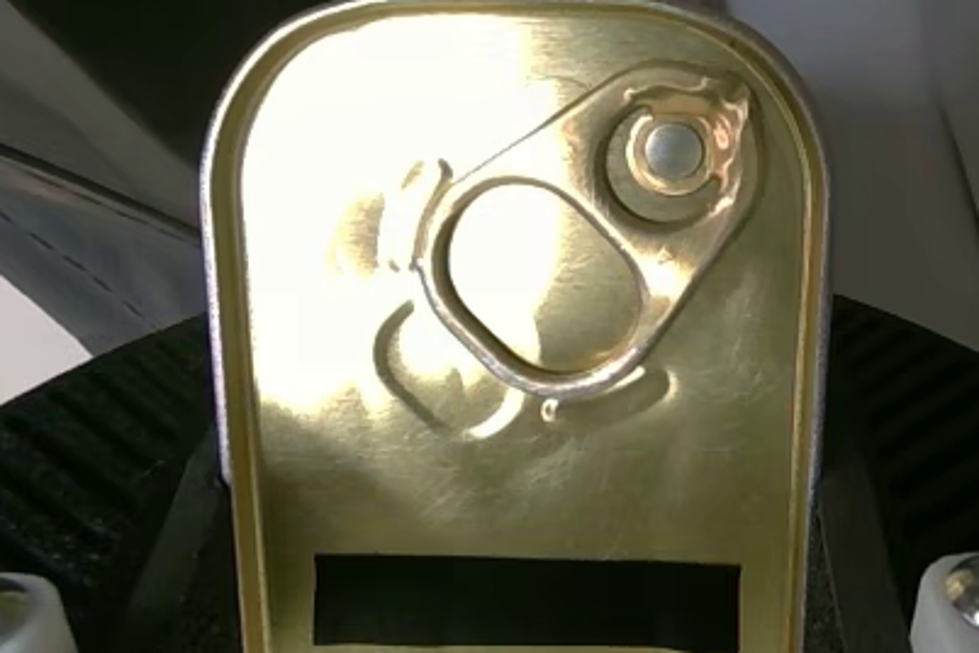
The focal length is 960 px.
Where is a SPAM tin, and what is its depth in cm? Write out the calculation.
Position in the image: (536, 476)
Opposite edges: (222, 415), (817, 415)
Apparent size = 817 - 222 = 595 px
True size ≈ 5.3 cm
Distance = focal length · true size / apparent size = 960 · 5.3 / 595 = 8.6 cm
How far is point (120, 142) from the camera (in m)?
0.24
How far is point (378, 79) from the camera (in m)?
0.08
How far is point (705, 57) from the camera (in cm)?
8.1
